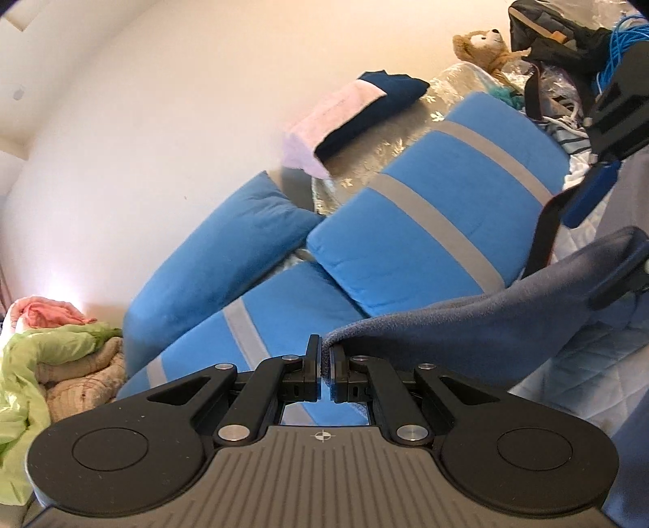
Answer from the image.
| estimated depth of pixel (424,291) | 0.488 metres. |
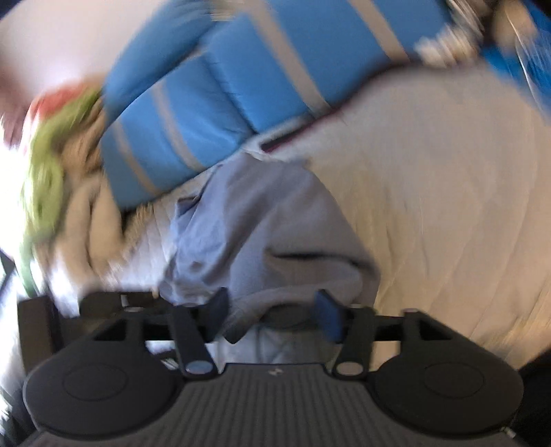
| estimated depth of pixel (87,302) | 0.201 metres. |
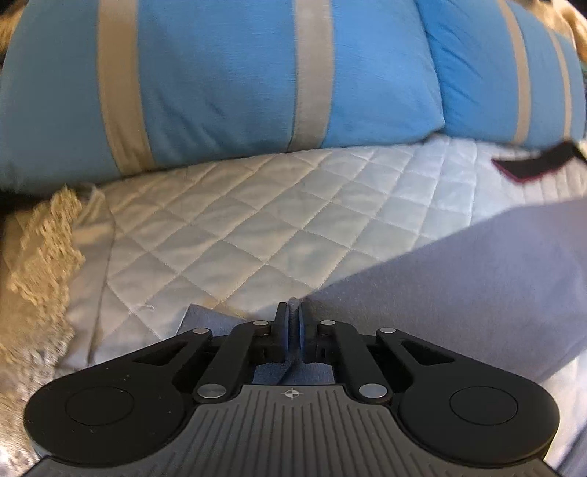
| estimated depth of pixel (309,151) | 0.310 metres. |
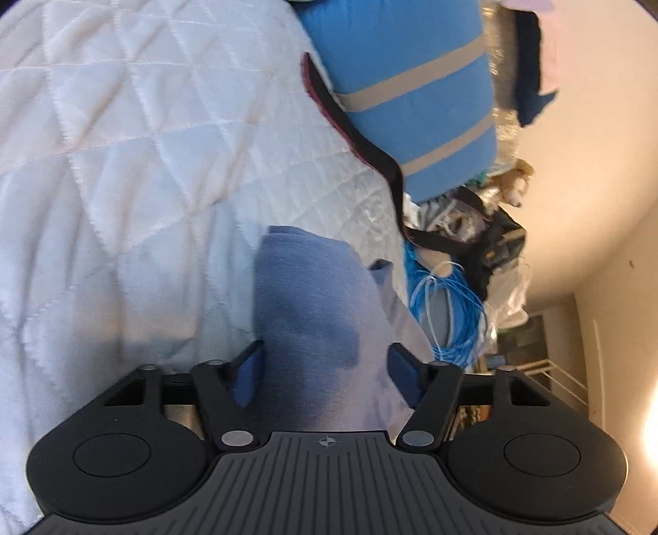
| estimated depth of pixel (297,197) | 0.253 metres. |
